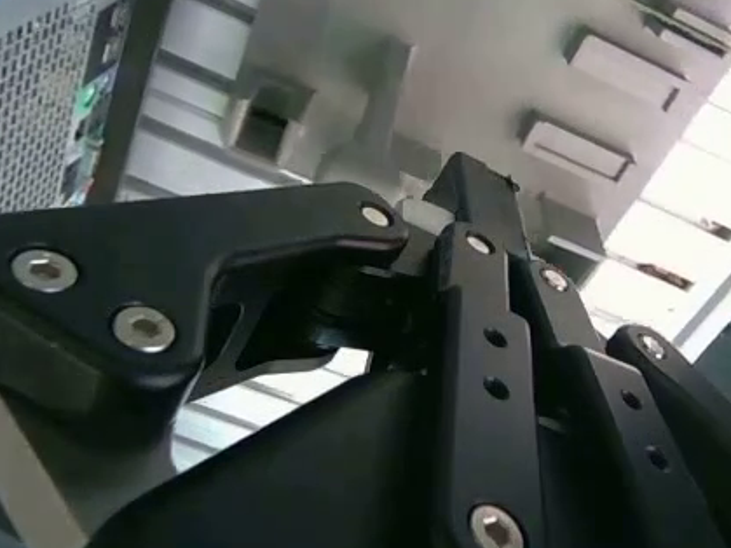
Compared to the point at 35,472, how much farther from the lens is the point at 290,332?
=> 4.2 cm
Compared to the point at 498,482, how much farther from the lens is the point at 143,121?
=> 30.1 cm
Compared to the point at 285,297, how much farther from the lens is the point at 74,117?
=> 20.2 cm
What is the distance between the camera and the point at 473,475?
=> 7.1 cm
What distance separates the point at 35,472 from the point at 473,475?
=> 4.4 cm
